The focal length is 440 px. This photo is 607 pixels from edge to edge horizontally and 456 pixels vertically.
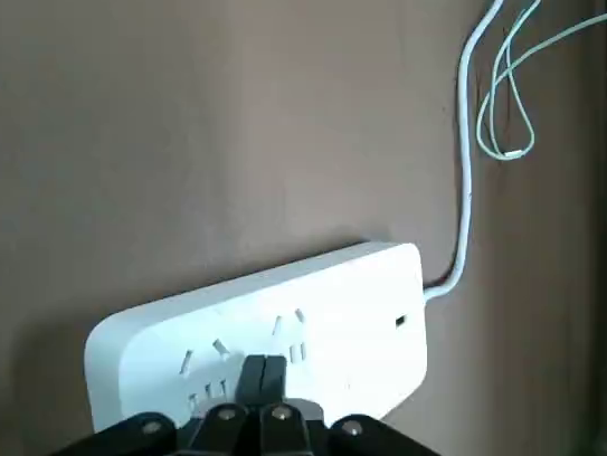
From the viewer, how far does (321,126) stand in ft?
0.767

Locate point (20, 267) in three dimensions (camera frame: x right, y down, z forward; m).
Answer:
(-0.085, 0.012, 0.127)

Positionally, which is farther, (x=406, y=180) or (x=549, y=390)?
(x=549, y=390)

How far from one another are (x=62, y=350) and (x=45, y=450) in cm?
3.1

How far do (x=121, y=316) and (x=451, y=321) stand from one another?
283 millimetres

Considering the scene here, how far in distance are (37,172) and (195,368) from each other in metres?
0.079

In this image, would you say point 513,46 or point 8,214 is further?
point 513,46

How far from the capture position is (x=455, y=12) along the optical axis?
1.199 ft

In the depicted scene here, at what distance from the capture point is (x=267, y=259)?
0.204 m

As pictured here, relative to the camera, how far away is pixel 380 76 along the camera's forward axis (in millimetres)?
278

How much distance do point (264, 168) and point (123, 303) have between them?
0.088 metres

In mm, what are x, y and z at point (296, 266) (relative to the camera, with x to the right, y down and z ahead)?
(-3, 18, 202)

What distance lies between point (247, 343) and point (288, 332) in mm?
21

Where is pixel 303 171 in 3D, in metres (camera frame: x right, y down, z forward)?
(0.000, -0.029, 0.223)

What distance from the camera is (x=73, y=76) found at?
0.140 meters

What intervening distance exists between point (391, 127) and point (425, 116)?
0.050 meters

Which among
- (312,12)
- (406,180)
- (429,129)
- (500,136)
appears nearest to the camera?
(312,12)

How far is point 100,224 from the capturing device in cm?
14.5

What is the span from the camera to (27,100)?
5.10 inches

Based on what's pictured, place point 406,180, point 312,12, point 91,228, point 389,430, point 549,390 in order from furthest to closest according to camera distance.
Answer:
point 549,390, point 406,180, point 312,12, point 91,228, point 389,430

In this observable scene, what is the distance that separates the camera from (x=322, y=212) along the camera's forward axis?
9.20 inches

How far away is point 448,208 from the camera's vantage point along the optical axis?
0.352 m

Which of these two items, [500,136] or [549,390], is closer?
[500,136]
